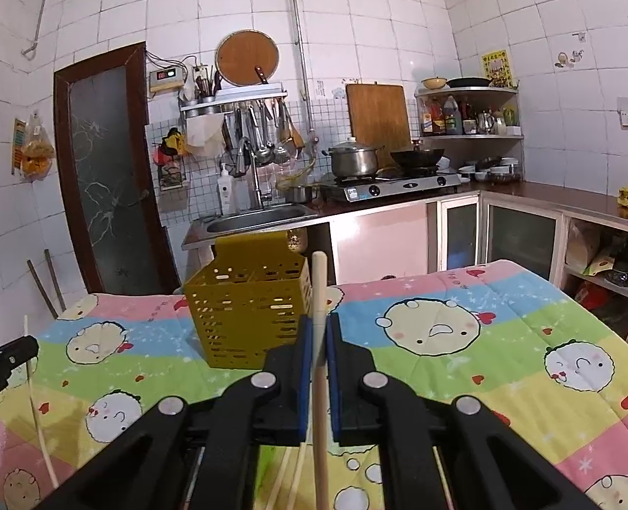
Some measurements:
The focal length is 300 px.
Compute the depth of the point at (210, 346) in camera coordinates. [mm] about 380 mm
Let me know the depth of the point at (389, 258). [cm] about 147 cm
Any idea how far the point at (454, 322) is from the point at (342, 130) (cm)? about 160 cm
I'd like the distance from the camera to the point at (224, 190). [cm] about 157 cm
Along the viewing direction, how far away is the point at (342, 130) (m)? about 1.74 m
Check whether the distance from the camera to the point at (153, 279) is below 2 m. yes
